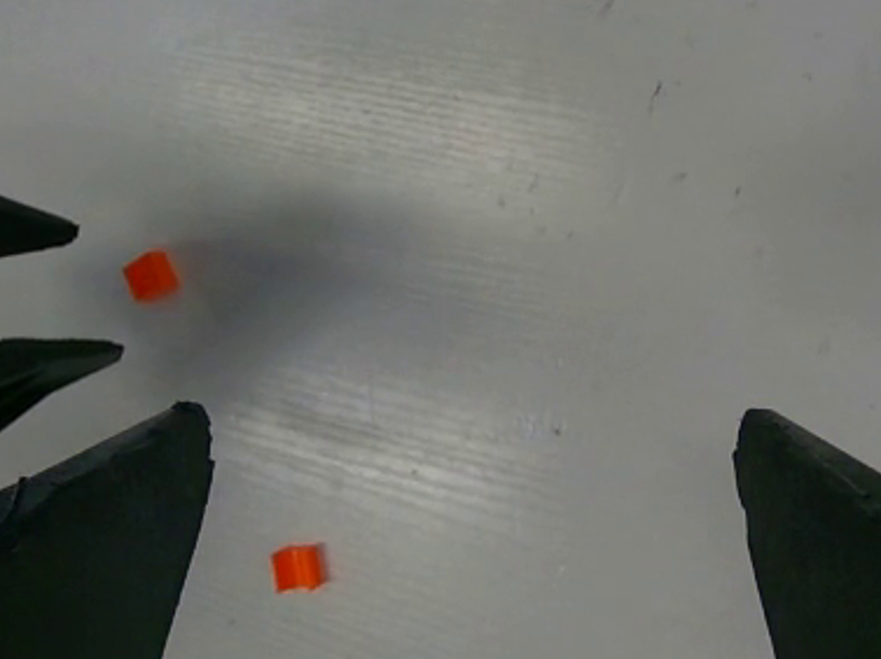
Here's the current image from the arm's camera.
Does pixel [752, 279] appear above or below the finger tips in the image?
Above
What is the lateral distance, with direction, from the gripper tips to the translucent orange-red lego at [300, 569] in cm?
Left by 7.5 cm
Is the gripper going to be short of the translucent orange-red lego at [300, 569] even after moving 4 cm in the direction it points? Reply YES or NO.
YES
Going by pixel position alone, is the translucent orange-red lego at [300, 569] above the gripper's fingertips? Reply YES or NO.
NO
